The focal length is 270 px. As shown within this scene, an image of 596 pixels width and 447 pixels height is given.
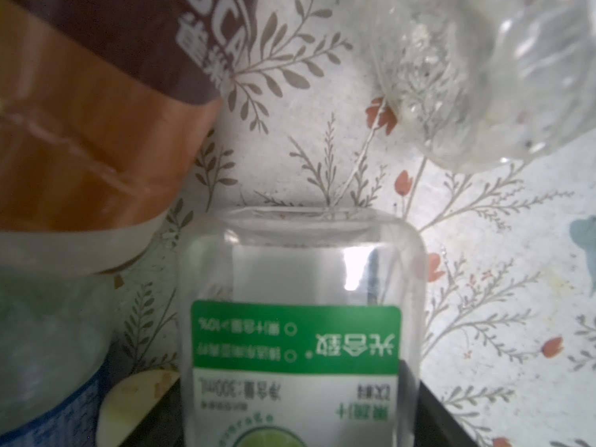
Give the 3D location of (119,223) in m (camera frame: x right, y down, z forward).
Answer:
(-0.041, 0.000, 0.061)

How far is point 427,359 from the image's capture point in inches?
4.33

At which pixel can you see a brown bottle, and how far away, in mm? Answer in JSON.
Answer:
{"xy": [52, 121], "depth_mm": 48}

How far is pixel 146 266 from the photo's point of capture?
0.114 m

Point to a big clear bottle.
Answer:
[511,68]

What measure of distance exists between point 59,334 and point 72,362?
1.2 cm

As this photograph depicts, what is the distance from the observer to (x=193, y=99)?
0.064m

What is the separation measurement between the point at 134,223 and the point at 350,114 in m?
0.079

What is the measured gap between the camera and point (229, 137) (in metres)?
0.104

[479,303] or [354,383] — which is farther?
[479,303]

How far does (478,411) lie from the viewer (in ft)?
0.365

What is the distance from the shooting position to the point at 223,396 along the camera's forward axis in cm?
6.6

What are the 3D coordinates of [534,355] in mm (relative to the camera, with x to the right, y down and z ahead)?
(94, 49, 106)

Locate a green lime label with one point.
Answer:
[298,314]

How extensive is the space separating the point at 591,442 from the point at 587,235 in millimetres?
81

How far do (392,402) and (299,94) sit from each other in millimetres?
96

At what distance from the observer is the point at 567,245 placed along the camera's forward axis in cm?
10.0

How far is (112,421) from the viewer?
0.097m

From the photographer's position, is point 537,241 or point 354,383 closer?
point 354,383

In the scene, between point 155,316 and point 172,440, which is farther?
point 155,316
